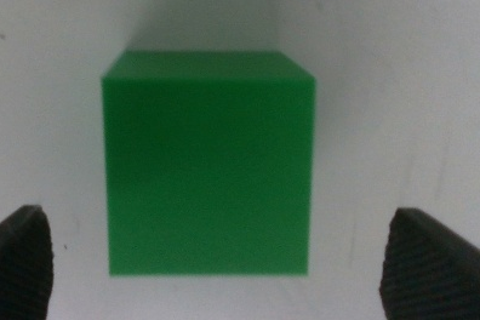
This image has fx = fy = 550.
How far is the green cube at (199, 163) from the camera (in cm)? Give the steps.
True span ≈ 5.3 cm
Opposite edges: (106, 163), (312, 163)
Span in the image = 312 - 106 = 206 px
Depth = focal length * true span / span in the image = 550 * 5.3 / 206 = 14.2 cm
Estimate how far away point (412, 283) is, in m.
0.106
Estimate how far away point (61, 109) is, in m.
0.170
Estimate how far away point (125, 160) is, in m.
0.140
